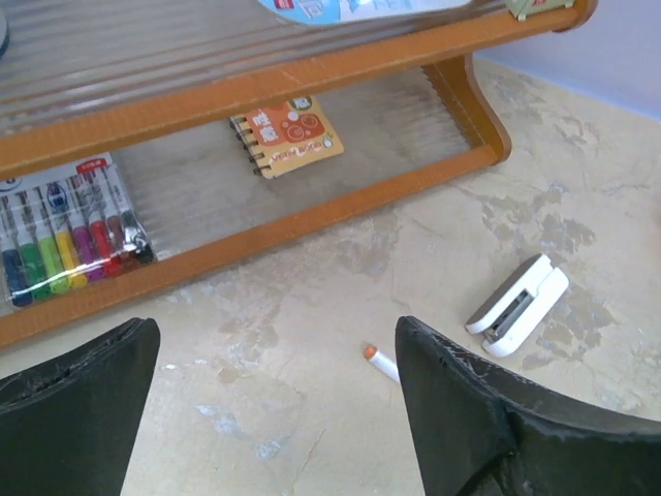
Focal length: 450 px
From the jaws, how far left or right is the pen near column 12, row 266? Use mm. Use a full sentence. Lining my fingers up with the pen near column 12, row 266 takes a sideways move of 194 mm left.
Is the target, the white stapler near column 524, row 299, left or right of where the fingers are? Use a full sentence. Relative to the gripper, the white stapler near column 524, row 299 is on the right.
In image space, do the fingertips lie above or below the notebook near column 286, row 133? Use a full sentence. The fingertips appear below the notebook near column 286, row 133 in the shot.
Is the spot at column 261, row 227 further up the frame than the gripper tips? Yes.
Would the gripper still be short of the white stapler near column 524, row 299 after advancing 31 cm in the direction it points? No.
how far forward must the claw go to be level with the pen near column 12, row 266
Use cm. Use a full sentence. Depth-wise, along the approach, the pen near column 12, row 266 lies in front of the fingers by 12.1 cm.
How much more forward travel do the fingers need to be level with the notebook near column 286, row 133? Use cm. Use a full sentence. The remaining forward travel before the fingers are even with the notebook near column 286, row 133 is 26.0 cm.
